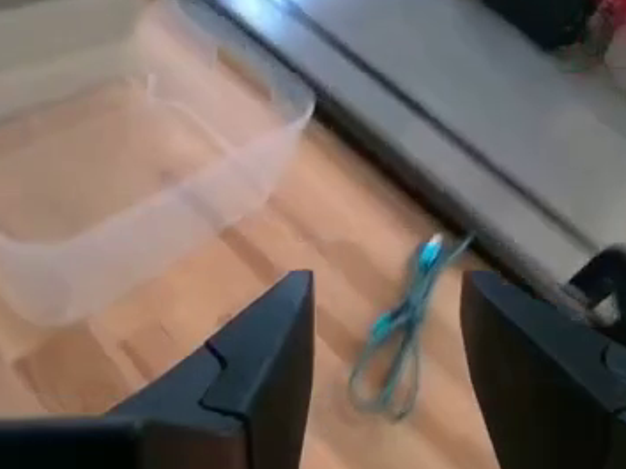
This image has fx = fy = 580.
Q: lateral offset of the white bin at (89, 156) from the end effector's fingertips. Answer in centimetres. Left 17.8cm.
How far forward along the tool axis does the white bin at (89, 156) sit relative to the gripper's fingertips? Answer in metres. 0.268m.
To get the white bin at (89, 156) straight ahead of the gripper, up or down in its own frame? Down.
